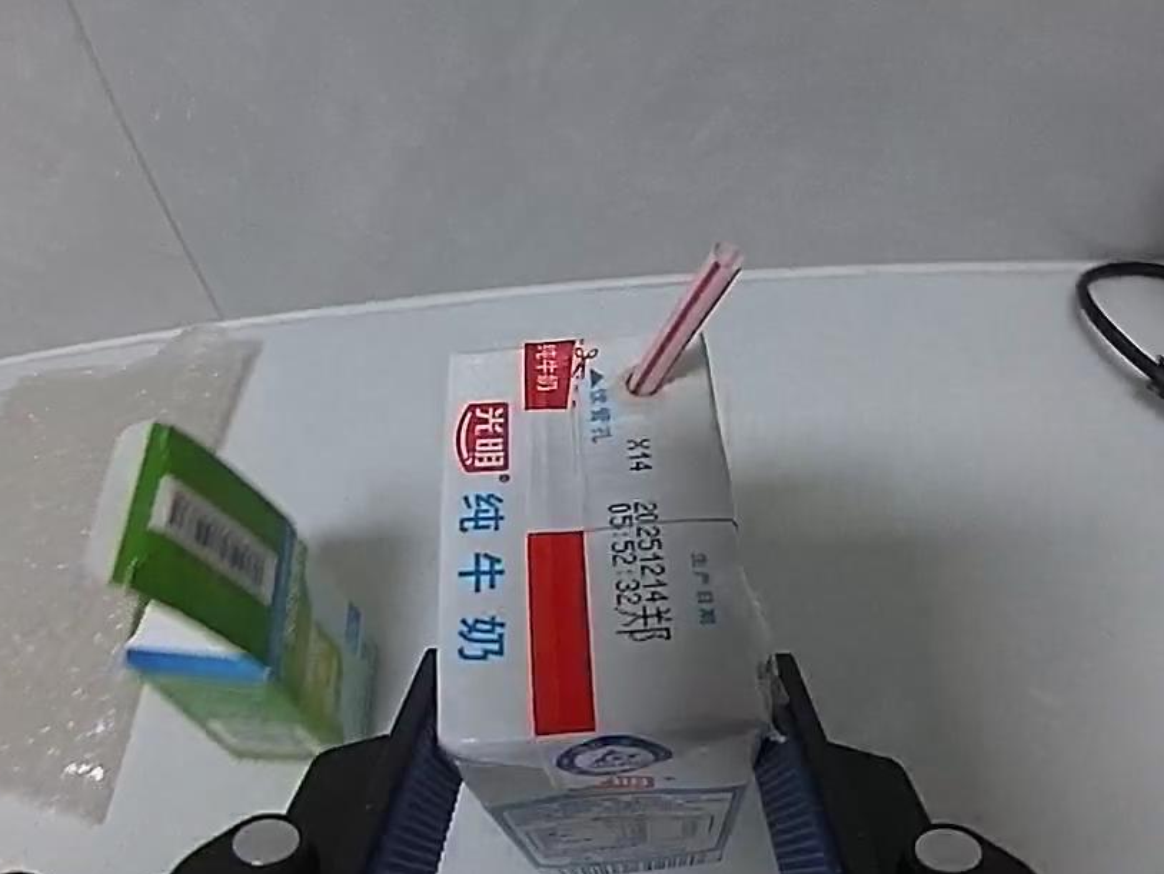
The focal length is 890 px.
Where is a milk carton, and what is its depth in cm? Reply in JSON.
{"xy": [598, 644], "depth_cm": 10.3}
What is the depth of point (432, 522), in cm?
31.3
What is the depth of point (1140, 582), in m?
0.262
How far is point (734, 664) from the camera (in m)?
0.100
